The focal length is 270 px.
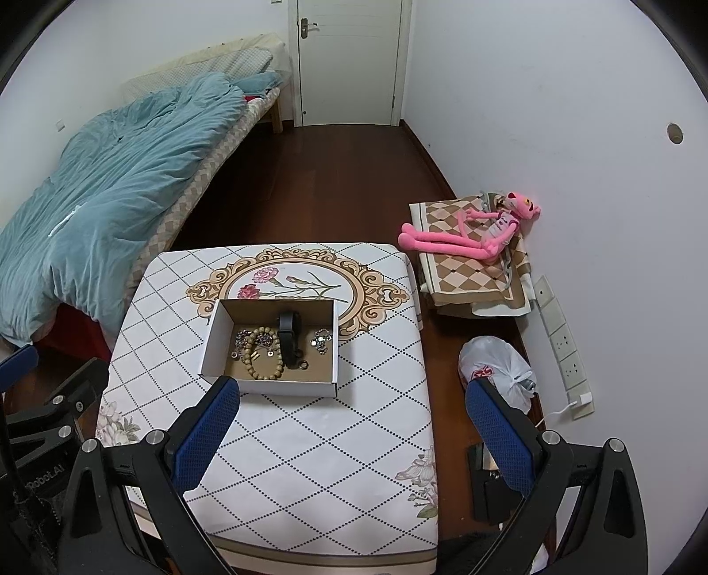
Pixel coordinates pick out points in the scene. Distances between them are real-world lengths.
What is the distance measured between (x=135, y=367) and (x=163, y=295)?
0.159 meters

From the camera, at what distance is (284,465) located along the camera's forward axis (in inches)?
12.06

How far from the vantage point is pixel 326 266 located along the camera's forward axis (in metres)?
0.502

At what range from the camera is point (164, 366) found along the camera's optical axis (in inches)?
14.68

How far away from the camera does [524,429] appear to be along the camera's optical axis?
0.069m

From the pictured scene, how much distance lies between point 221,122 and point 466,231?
104.4cm

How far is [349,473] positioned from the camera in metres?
0.305

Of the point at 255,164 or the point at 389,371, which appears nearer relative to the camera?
the point at 389,371

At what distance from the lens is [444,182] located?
1.400m

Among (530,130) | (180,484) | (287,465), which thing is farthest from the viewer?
(530,130)

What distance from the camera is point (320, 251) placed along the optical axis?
0.524 meters

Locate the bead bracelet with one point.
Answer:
[261, 358]

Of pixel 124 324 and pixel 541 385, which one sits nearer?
pixel 124 324

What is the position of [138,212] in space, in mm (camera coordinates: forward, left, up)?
(474, 504, 207)

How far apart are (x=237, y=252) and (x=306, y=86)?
2056mm

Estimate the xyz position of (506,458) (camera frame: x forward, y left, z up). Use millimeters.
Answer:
(70, -52, -53)

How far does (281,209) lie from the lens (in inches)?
51.85

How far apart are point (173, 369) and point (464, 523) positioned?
2.796ft

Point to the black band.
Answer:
(289,339)
